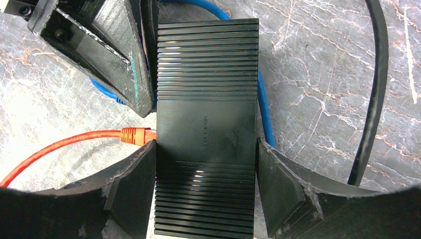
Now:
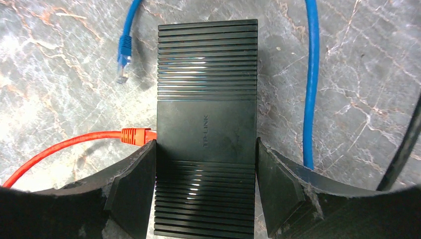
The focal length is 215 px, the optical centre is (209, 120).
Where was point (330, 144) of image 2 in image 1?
[291, 135]
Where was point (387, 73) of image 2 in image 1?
[333, 58]
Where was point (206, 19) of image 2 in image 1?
hidden
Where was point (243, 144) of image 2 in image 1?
moved
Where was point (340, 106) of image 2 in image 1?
[294, 97]
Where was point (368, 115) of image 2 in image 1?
[322, 102]
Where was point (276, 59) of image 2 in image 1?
hidden
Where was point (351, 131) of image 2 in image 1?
[309, 120]
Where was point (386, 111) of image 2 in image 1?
[339, 95]
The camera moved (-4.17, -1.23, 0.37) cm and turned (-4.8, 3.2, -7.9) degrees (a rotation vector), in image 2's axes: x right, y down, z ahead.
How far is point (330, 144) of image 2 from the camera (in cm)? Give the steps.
Match in image 1: (291, 135)
Lens distortion: small
Corrected for the turn = (291, 135) rotated by (4.8, -3.2, 7.9) degrees = (276, 127)
Parallax in x = 276 - 330 = -54 px
Pixels from centre = 276 - 209 = 67 px
Depth = (focal length × move right - pixels from centre × move ahead) / parallax = (215 × (-4.17) - 67 × 0.37) / (-54) = (-896.55 - 24.79) / (-54) = -921.34 / (-54) = 17.1 cm
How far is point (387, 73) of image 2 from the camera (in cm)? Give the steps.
Match in image 1: (333, 58)
Lens distortion: small
Corrected for the turn = (333, 58) rotated by (4.8, -3.2, 7.9) degrees = (329, 57)
Parallax in x = 329 - 387 = -58 px
Pixels from centre = 329 - 209 = 120 px
Depth = (focal length × move right - pixels from centre × move ahead) / parallax = (215 × (-4.17) - 120 × 0.37) / (-58) = (-896.55 - 44.4) / (-58) = -940.95 / (-58) = 16.2 cm
